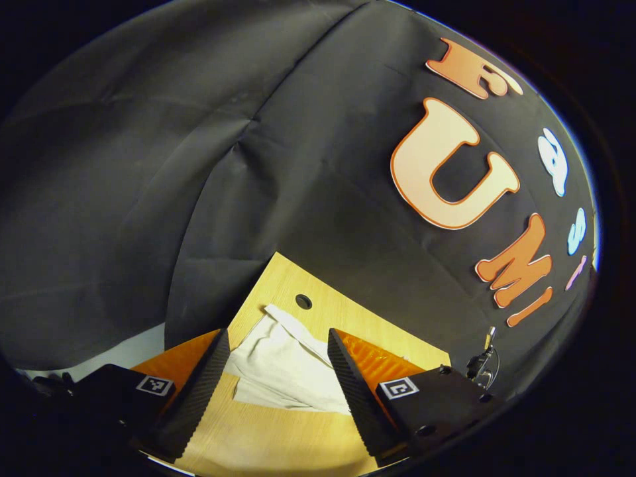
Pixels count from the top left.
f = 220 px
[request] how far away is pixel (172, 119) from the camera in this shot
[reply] 9.4 in
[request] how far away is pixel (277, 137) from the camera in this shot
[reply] 16.3 in
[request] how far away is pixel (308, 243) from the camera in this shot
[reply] 26.8 in
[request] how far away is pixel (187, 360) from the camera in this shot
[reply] 3.1 in
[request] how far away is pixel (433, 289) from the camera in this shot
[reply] 26.0 in
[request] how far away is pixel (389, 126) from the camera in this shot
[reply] 17.1 in
